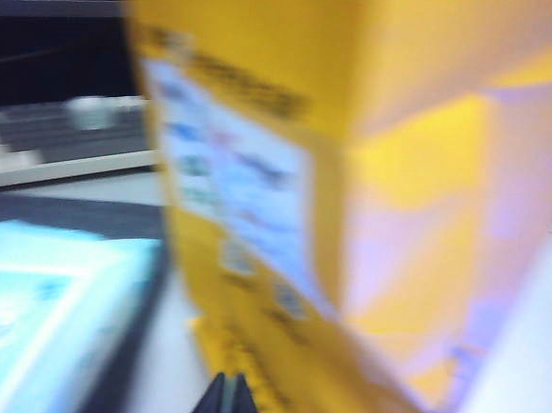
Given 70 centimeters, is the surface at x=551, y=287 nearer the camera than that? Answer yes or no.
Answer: Yes.
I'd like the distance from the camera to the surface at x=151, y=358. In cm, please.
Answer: About 28.0 centimeters.
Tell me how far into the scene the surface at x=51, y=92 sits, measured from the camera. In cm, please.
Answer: About 56.7 centimeters.
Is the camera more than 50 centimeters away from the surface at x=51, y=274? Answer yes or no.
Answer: No.
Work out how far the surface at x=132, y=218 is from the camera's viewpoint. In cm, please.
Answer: About 38.2 centimeters.
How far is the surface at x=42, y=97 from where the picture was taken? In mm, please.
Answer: About 562 millimeters.
